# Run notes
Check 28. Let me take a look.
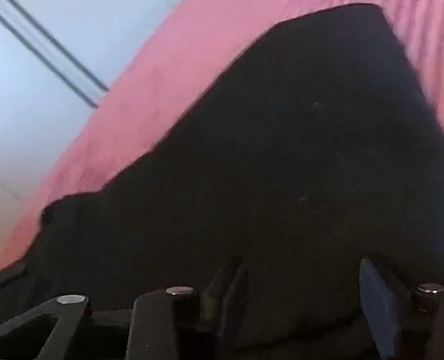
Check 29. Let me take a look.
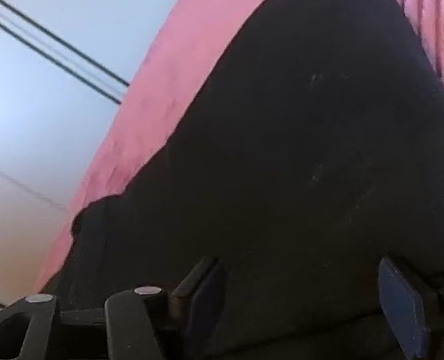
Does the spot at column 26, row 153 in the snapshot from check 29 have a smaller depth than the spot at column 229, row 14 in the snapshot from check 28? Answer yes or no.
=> No.
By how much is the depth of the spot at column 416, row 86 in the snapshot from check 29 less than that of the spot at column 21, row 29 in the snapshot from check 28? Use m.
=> 1.25
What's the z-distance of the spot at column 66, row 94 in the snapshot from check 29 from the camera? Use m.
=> 1.53
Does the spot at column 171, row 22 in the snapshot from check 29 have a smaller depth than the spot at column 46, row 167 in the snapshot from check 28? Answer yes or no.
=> Yes.
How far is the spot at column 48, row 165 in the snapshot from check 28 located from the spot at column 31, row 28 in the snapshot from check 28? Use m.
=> 0.43
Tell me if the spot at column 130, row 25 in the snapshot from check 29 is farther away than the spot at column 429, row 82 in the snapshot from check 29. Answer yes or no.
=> Yes.
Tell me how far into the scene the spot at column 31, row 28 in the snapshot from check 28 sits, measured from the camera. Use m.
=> 1.46
